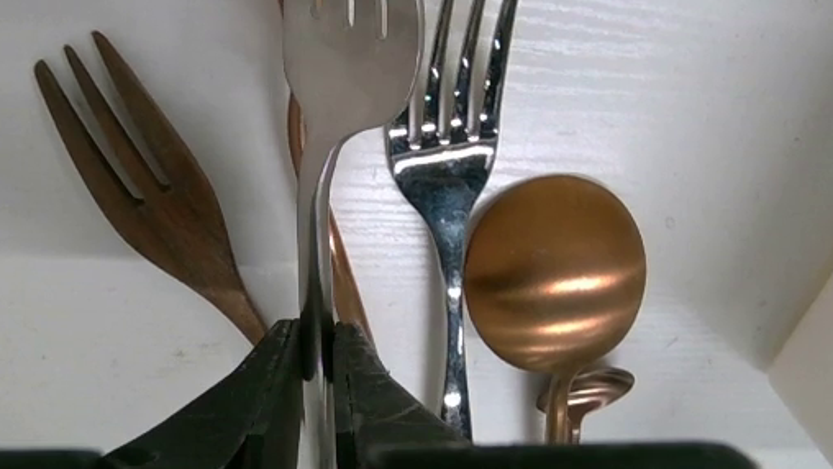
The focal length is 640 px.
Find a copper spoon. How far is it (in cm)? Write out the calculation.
Position in the image: (556, 254)
Edge pixels: (467, 256), (622, 339)
Span in pixels = √((622 − 467)² + (339 − 256)²) = 176 px
Actual span ≈ 4.9 cm
Distance from the camera = focal length × actual span / span in pixels = 640 × 4.9 / 176 = 17.8 cm
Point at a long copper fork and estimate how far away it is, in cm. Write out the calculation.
Position in the image: (169, 218)
Edge pixels: (113, 225), (199, 168)
Span in pixels = √((199 − 113)² + (225 − 168)²) = 103 px
Actual span ≈ 2.5 cm
Distance from the camera = focal length × actual span / span in pixels = 640 × 2.5 / 103 = 15.5 cm
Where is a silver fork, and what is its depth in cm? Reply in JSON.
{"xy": [440, 158], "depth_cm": 15.2}
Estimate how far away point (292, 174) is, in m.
0.152
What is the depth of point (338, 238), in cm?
16.0
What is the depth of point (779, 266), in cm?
18.8
